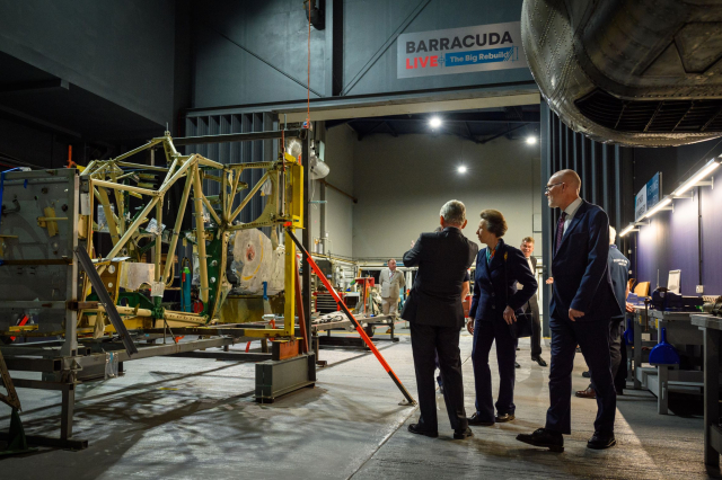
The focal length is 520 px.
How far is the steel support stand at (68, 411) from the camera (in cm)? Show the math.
Edge pixels: (67, 384), (66, 440)
Real size ~ 36.4 cm
Size in pixels = sqrt((67 - 66)**2 + (440 - 384)**2) = 56 px
Depth = focal length * real size / size in pixels = 520 * 36.4 / 56 = 338.0 cm
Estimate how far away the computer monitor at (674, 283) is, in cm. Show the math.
Edge pixels: (676, 269), (675, 294)
Real size ~ 28.9 cm
Size in pixels = sqrt((676 - 675)**2 + (294 - 269)**2) = 25 px
Depth = focal length * real size / size in pixels = 520 * 28.9 / 25 = 601.1 cm
